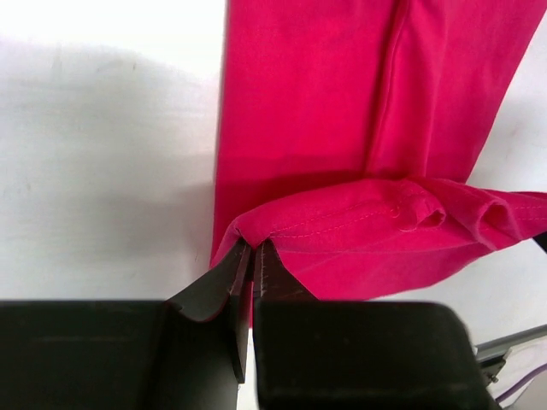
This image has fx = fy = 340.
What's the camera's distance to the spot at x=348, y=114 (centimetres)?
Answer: 19.9 cm
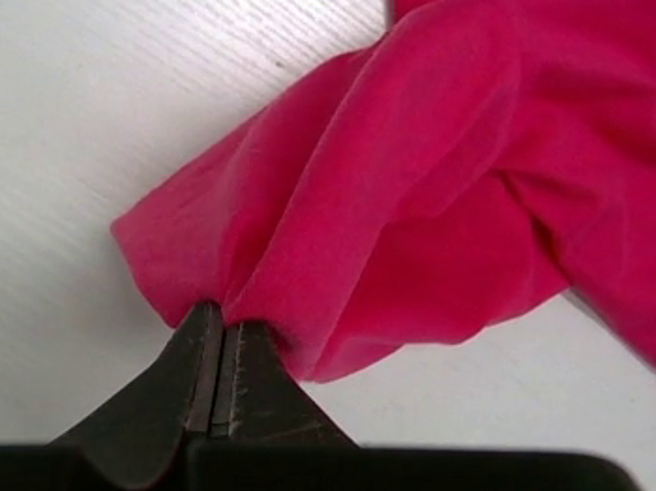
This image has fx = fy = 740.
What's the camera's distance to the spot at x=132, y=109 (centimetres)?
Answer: 25.1 cm
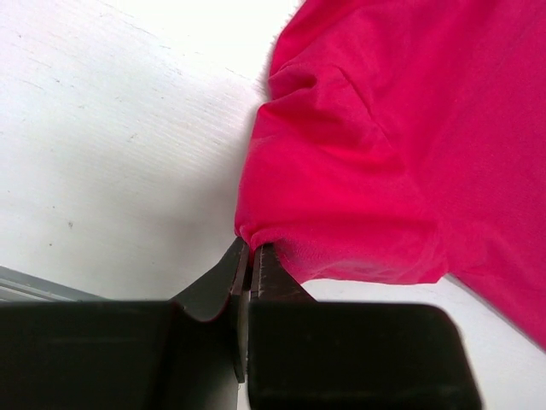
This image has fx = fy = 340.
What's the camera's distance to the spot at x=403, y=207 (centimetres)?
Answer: 22.3 cm
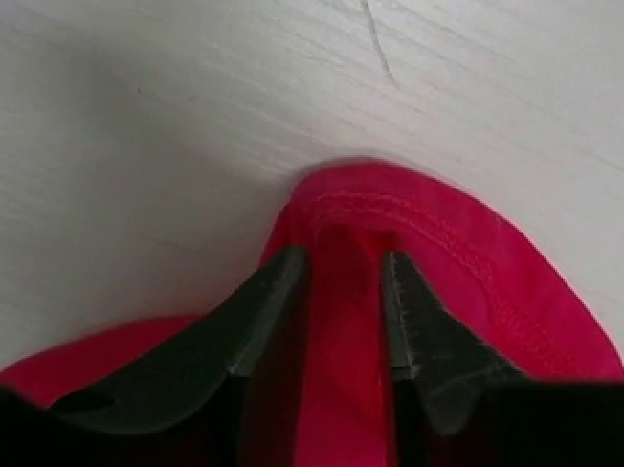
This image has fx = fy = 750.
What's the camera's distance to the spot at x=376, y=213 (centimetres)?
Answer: 17.4 cm
